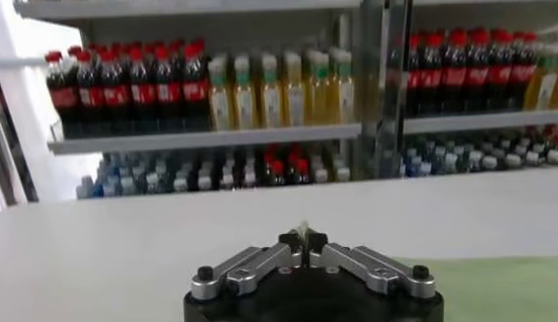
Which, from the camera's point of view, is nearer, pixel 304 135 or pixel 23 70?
pixel 304 135

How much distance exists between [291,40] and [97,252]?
1.044 meters

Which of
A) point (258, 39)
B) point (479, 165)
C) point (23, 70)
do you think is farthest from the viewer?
point (23, 70)

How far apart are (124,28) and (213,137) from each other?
22.36 inches

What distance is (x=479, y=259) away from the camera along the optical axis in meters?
0.286

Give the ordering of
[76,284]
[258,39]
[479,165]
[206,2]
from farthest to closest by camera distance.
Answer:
[258,39], [479,165], [206,2], [76,284]

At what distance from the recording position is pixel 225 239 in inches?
12.97

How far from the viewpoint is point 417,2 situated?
33.50 inches

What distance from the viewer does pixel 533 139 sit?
3.770 feet

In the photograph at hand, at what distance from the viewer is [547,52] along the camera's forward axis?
93.7 cm

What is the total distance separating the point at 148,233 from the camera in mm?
344

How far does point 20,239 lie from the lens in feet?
1.123

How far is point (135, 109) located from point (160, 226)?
65.3 centimetres

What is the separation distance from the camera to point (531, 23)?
4.076 ft

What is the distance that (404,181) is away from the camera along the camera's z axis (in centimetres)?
42.9

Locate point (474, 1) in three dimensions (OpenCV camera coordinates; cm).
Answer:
(53.4, -43.4, 87.4)

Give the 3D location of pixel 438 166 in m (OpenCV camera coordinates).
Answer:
(0.514, 0.017, 1.042)

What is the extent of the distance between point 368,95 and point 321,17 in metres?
0.458

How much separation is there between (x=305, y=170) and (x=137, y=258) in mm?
711

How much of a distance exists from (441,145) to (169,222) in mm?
1059

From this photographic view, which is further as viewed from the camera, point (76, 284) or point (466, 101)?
point (466, 101)

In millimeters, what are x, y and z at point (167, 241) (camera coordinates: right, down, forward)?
(-113, 81, 330)

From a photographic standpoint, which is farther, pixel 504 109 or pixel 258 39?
pixel 258 39
